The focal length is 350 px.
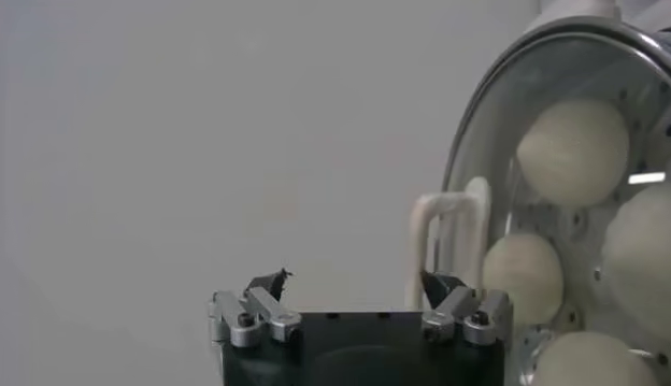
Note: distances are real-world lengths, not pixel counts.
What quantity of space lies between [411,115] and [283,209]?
24.5 centimetres

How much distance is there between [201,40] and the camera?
544 mm

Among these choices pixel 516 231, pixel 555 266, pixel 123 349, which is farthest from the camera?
pixel 123 349

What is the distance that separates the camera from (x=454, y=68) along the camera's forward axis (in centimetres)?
55.9

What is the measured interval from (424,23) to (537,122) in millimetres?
370

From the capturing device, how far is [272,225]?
53.1cm

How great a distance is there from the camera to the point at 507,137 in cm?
28.6

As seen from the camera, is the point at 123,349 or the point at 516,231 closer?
the point at 516,231

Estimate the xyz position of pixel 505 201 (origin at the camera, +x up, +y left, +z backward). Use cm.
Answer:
(-0.8, -15.3, -31.7)

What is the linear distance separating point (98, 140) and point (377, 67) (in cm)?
44.1

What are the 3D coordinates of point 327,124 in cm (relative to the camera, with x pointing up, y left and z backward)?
(10.5, 1.2, -54.4)

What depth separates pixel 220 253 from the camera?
0.524 m

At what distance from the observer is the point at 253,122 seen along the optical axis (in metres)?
0.539

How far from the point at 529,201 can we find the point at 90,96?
60.6 cm

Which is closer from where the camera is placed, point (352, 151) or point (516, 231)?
point (516, 231)

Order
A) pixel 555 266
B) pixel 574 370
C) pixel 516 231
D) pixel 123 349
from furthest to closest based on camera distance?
1. pixel 123 349
2. pixel 516 231
3. pixel 555 266
4. pixel 574 370

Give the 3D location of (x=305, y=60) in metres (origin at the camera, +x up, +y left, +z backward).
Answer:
(0.205, 0.046, -0.549)

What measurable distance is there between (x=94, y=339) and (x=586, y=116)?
64.4cm

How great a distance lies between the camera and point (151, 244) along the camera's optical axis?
52.0cm

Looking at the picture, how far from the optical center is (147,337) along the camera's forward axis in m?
0.508

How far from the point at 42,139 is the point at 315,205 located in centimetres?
42.3

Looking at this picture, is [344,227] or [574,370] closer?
[574,370]

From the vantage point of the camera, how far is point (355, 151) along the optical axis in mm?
544
